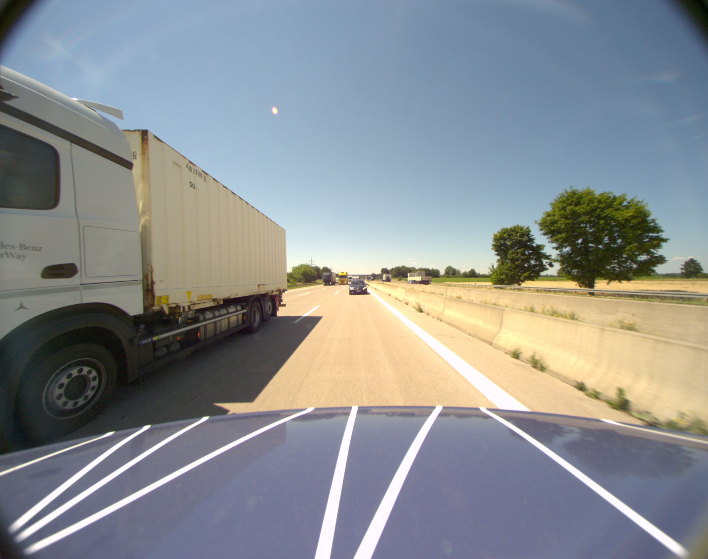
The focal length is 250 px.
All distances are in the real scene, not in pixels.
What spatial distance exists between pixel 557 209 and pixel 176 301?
3706 cm

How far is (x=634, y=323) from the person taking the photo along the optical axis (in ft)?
15.4

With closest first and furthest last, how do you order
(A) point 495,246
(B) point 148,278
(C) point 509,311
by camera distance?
(B) point 148,278 < (C) point 509,311 < (A) point 495,246

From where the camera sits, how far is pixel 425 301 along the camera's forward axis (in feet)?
36.4

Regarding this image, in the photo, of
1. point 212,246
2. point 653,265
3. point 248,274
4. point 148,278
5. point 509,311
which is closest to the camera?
point 148,278

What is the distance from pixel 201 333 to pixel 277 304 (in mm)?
4824

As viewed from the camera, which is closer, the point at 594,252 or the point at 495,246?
the point at 594,252

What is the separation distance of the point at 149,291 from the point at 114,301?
2.16ft

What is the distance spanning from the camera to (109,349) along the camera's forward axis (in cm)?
341

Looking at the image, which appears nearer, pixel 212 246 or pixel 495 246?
pixel 212 246

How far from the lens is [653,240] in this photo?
78.4 ft

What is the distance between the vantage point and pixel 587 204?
986 inches

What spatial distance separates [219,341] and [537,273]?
45.5 meters

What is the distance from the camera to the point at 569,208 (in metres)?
26.2

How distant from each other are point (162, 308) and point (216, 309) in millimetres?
1647

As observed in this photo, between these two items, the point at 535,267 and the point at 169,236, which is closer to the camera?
the point at 169,236

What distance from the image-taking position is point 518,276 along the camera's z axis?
3839 cm

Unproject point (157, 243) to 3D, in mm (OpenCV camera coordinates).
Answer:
(-3030, -588, 3805)

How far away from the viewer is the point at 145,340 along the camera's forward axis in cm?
372

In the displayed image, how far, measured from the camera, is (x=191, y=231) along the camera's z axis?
4.65 meters

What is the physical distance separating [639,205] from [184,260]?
37253mm

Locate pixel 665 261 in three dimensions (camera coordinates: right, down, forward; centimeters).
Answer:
(3100, -210, 2485)

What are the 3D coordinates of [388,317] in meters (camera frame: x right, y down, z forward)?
(1.41, 1.47, 10.53)
